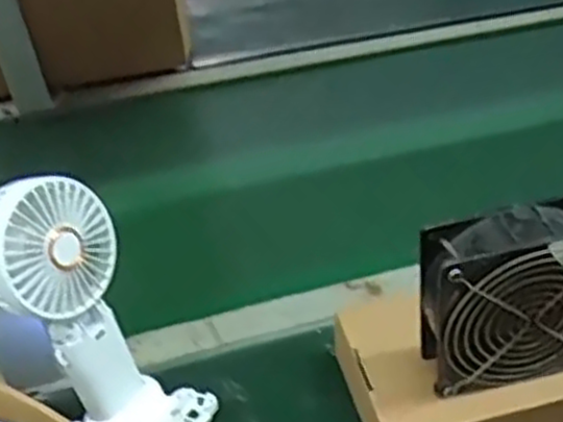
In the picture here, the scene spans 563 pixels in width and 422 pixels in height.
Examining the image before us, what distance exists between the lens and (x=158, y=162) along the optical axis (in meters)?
1.01

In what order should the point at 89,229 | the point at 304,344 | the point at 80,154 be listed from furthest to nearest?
1. the point at 80,154
2. the point at 304,344
3. the point at 89,229

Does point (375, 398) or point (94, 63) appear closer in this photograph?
point (375, 398)

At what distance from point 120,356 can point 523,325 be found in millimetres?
280

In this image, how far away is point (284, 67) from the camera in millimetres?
1050

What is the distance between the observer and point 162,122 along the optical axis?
1006 millimetres

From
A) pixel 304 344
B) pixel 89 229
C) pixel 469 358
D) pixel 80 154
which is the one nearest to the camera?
pixel 469 358

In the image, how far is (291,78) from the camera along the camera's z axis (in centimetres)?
107.1

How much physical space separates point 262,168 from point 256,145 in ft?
0.10

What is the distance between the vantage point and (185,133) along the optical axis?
1.02 meters

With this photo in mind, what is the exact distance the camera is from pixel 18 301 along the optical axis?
1.604 ft

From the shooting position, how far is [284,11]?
4.131 ft

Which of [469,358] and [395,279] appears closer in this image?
[469,358]

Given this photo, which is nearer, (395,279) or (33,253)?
(33,253)

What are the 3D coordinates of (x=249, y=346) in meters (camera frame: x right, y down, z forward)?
(-0.025, 0.108, 0.630)

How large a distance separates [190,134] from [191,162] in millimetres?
35

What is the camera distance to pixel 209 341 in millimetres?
638

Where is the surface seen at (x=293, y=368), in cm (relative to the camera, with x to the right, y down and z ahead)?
(0.9, 12.3, 61.4)

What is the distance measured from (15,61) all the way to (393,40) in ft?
1.55

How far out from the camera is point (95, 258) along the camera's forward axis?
54.2 cm

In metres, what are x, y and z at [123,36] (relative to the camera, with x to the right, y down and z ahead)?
(-0.188, -0.208, 0.991)

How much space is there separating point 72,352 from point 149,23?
21.90 inches

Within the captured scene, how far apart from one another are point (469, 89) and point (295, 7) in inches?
13.13
